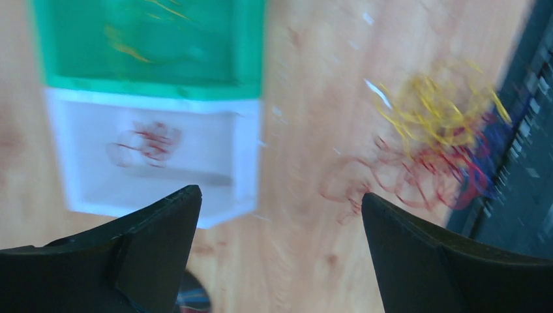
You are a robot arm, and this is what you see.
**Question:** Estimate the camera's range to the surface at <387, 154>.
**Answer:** 30.6 centimeters

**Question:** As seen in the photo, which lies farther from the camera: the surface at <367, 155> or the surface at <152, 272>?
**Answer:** the surface at <367, 155>

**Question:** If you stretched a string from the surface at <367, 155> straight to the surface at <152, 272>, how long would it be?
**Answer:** 25.8 centimeters

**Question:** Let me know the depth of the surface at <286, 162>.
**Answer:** 32.1 centimeters

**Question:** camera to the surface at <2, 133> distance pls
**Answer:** 35.0 centimeters

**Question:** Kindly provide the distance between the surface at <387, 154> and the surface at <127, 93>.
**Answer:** 25.9 centimeters

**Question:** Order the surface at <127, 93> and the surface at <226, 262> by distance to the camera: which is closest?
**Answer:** the surface at <127, 93>

